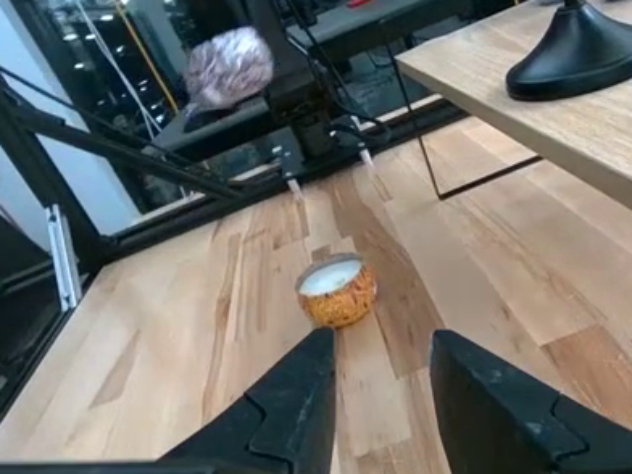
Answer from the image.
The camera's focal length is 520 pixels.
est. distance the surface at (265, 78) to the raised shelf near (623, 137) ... 0.259 m
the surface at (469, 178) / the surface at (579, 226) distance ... 0.169 m
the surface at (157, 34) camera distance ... 3.660 m
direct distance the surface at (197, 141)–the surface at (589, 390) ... 0.989 m
